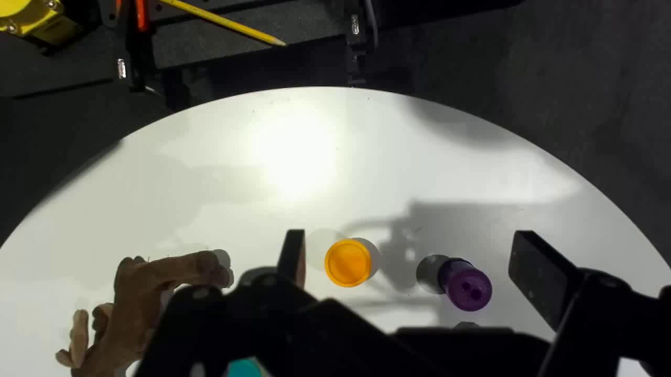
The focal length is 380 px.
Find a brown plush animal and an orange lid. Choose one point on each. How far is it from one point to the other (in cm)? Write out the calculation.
Brown plush animal: at (133, 308), depth ~ 42.5 cm
Orange lid: at (348, 262), depth ~ 40.1 cm
Offset in the image plane ~ 24.2 cm
Depth offset = 42.5 - 40.1 = 2.4 cm
Distance = sqrt(offset in the image plane**2 + depth offset**2) = sqrt(24.2**2 + 2.4**2) = 24.3 cm
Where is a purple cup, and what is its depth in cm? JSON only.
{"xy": [466, 288], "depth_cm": 40.2}
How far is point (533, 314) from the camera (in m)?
0.455
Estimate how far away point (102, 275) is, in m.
0.481
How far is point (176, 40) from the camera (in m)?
0.392
